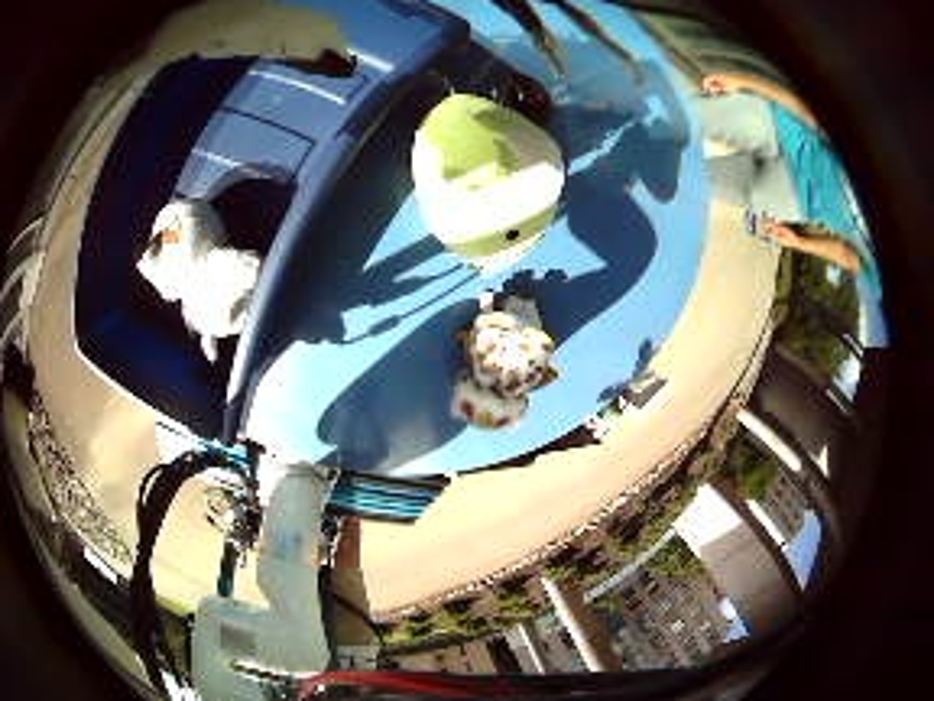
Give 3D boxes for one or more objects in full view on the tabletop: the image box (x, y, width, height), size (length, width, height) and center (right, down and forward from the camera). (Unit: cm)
spotted plush toy: [451, 295, 107, 133]; [13.5, 9.3, 8.0]; [3.8, 1.2, 27.7] cm

